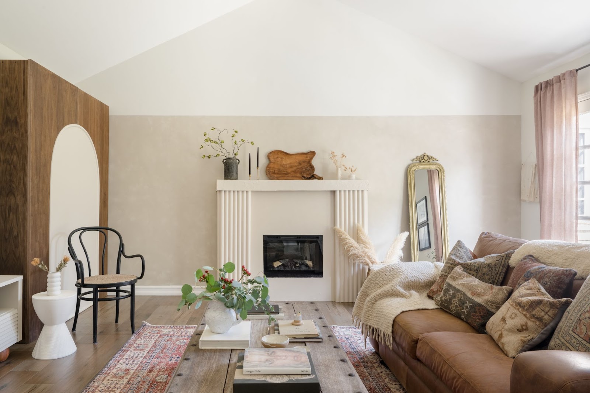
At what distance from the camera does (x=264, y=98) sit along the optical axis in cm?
464

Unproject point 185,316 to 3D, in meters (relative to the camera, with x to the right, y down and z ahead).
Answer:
(-1.02, 1.11, 3.81)

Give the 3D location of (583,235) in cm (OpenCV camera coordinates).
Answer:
(262, 35, 373)

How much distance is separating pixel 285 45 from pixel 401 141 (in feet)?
5.61

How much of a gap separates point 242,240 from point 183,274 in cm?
81

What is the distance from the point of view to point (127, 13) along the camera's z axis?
3.89 meters

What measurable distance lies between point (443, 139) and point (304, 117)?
1.62 metres

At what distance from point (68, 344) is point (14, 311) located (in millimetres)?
462

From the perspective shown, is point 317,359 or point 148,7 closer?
point 317,359

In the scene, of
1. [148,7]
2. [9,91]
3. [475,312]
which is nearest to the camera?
[475,312]

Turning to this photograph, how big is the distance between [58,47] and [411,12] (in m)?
3.45

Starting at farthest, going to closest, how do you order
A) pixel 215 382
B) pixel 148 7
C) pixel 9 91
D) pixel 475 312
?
pixel 148 7 > pixel 9 91 > pixel 475 312 > pixel 215 382

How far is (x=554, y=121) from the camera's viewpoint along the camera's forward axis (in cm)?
391

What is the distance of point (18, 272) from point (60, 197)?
733 mm

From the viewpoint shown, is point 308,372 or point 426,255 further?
point 426,255

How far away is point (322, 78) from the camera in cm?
466

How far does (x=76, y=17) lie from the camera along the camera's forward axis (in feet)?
11.7

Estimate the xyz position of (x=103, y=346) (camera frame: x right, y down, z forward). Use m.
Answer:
(-1.41, 1.11, 3.03)

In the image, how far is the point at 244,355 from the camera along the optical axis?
5.68 ft

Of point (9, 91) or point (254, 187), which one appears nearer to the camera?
point (9, 91)

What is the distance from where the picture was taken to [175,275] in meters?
4.60

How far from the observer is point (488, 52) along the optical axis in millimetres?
4375

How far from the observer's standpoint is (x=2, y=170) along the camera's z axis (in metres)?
3.08
